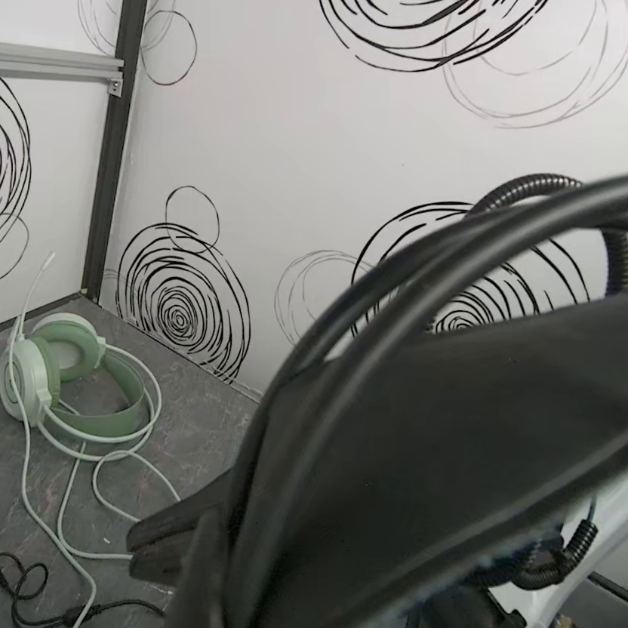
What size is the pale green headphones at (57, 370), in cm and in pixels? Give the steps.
Real size ≈ 20.5 cm
Edge pixels: (4, 355), (146, 396)
Apparent size = √((146 - 4)² + (396 - 355)²) = 148 px
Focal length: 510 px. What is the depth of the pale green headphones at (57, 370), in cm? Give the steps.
Distance = focal length × real size / apparent size = 510 × 20.5 / 148 = 70.6 cm
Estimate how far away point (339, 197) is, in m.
0.776
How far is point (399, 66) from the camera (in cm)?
69.8
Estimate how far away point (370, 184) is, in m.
0.747
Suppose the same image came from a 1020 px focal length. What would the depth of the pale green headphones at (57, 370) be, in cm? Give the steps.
Distance = focal length × real size / apparent size = 1020 × 20.5 / 148 = 141.3 cm
